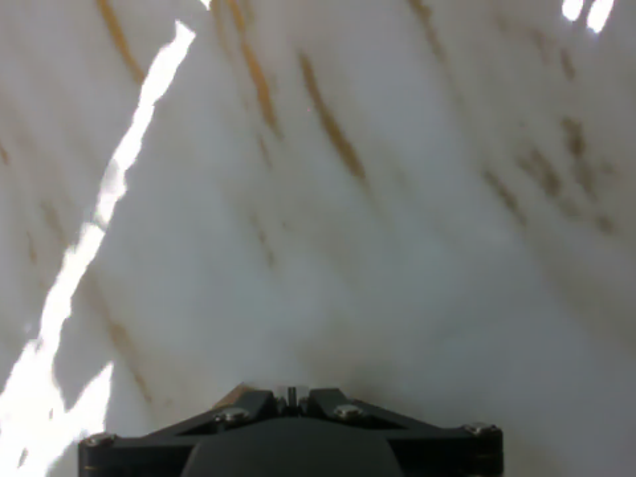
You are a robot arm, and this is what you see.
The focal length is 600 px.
Query: Which lies at the greater depth: the point at [460, 162] or the point at [41, 56]?
Result: the point at [41, 56]
Query: Which lies at the greater depth: the point at [60, 408] or the point at [531, 229]?
Result: the point at [60, 408]
Query: Depth estimate for the point at [353, 304], please.
Result: 28.7 centimeters
Query: what depth is the point at [104, 372] at
Result: 32.1 centimeters
Query: What distance separates the point at [341, 39] from the camera?
Result: 28.2 centimeters
